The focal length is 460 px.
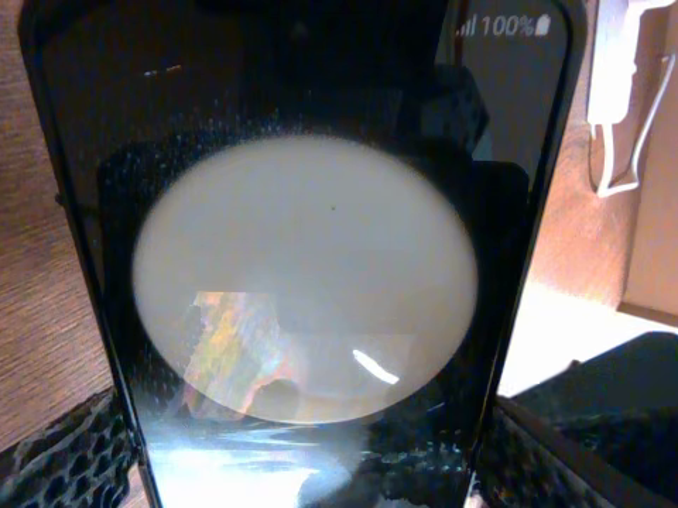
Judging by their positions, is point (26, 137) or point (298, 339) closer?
point (298, 339)

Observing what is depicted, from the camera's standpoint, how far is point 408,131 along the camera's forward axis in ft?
0.224

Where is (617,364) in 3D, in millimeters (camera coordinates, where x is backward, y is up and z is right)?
(-112, -26, 66)

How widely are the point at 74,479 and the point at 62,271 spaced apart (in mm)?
67

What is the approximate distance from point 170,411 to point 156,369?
0.035 ft

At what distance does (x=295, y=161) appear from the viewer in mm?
69

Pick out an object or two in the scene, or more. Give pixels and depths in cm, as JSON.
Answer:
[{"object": "small black glossy smartphone", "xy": [301, 282], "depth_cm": 7.8}]

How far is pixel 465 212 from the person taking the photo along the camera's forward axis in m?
0.073

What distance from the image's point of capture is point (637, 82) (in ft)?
2.042

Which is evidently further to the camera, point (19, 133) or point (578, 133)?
point (578, 133)

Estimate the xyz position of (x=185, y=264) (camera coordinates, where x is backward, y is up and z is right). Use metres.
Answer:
(-0.074, -0.002, -0.025)

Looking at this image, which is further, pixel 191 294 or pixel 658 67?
pixel 658 67

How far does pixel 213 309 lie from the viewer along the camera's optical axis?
7.9 centimetres

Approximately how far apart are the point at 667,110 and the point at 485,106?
2.797 feet

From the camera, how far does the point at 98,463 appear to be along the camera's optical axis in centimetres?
7.8

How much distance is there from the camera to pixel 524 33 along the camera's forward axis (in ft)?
0.207

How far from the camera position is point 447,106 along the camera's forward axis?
67 millimetres

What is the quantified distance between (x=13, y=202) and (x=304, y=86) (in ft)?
0.288
